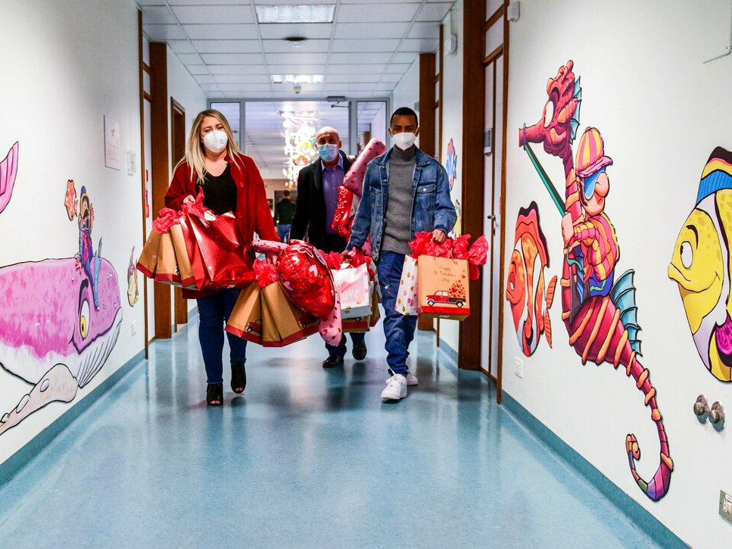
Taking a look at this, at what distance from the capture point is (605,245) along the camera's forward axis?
2.53m

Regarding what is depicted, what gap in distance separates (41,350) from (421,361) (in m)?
2.77

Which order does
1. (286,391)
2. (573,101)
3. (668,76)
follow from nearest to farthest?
1. (668,76)
2. (573,101)
3. (286,391)

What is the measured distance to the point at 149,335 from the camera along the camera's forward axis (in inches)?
233

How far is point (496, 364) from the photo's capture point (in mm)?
4250

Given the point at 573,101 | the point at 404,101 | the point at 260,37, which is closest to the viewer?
the point at 573,101

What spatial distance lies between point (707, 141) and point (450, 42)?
359 cm

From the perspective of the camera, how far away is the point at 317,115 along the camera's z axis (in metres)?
11.1

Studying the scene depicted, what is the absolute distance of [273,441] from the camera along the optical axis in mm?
3156

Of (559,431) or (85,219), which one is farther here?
(85,219)

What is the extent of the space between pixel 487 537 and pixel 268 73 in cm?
638

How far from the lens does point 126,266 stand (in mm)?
4741

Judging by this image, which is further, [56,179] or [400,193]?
[400,193]

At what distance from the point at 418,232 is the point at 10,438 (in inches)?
85.9

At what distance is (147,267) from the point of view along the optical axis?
342 cm

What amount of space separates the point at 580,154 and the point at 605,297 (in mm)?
608

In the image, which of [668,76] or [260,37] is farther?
[260,37]

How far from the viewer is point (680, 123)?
2.00 m

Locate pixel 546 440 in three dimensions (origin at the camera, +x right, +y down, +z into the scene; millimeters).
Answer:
(809, 745, 3114)

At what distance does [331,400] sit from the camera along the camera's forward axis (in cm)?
391

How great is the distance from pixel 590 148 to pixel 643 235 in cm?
58

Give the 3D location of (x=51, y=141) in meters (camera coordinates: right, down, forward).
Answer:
(-1.45, -0.62, 3.20)

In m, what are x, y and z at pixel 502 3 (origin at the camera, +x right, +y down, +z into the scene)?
(0.79, -1.57, 4.00)
